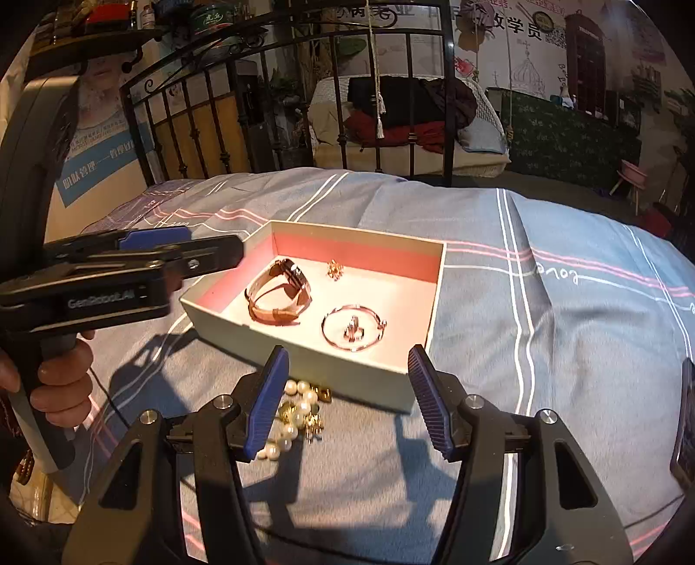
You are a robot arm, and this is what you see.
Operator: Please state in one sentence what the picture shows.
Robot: The picture shows gripper devices beside a box of jewellery and a pearl bracelet on a bed in a furnished room.
Operator: Is point column 165, row 267 nearer the camera than the grey plaid sheet located at column 543, row 243 is? Return a boolean.
Robot: true
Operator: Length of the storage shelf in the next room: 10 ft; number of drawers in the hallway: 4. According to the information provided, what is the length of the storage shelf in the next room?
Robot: 10 ft
Operator: in the picture how much farther away point column 478, row 109 is than the small gold ornament located at column 335, row 269
No need to be exact.
Robot: 97 cm
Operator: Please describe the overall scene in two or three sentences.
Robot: A shallow box with a pink interior rests on a bed covered with a blue-grey striped sheet, and it holds a wristwatch, a bangle and small pieces of jewellery. A pearl bracelet lies on the sheet in front of the box, and a hand holds a black gripper device at the left. Behind a black metal railing, the room contains a seat with dark and red fabric piled on it.
Operator: I want to know how far the brown-strapped wristwatch located at column 278, row 297 is from the camera. No need to be exact.
Robot: 27 cm
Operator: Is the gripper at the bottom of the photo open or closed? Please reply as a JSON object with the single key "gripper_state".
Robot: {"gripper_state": "open"}
